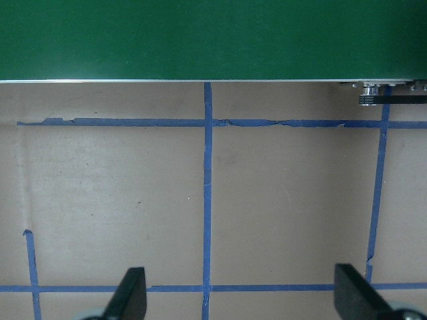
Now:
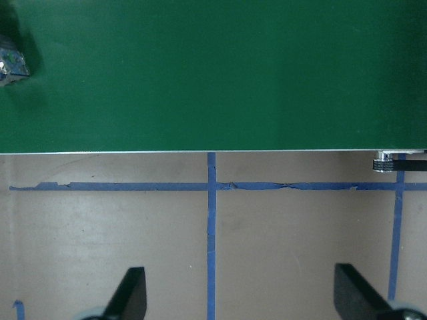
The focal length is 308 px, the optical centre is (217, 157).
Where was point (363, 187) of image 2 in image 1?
[350, 125]
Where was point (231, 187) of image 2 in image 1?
[227, 123]
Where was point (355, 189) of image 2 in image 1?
[343, 126]
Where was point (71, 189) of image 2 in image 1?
[75, 125]
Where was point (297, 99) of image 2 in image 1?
[289, 29]
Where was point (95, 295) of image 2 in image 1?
[99, 224]
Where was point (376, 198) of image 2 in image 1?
[362, 135]
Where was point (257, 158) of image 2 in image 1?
[251, 95]
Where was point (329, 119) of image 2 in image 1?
[318, 49]
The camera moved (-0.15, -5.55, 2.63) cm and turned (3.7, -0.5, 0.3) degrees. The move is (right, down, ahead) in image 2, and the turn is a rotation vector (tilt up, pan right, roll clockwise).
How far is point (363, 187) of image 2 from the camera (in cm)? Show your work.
Match in image 1: (350, 125)
Lens distortion: small
Without the rotation = (350, 125) rotated by (-3.7, 0.5, -0.3) degrees = (352, 144)
Disparity in y = 144 - 187 = -43 px
Pixels from centre = 144 - 157 = -13 px
Depth = (focal length · move down - pixels from centre · move ahead) / disparity = (308 · (-5.55) - (-13) · 2.63) / (-43) = (-1709.4 - (-34.19)) / (-43) = -1675.21 / (-43) = 39.0 cm
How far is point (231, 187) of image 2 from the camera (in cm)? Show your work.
Match in image 1: (227, 123)
Lens distortion: small
Without the rotation = (227, 123) rotated by (-3.7, 0.5, -0.3) degrees = (230, 143)
Disparity in y = 143 - 187 = -44 px
Pixels from centre = 143 - 157 = -14 px
Depth = (focal length · move down - pixels from centre · move ahead) / disparity = (308 · (-5.55) - (-14) · 2.63) / (-44) = (-1709.4 - (-36.82)) / (-44) = -1672.58 / (-44) = 38.0 cm
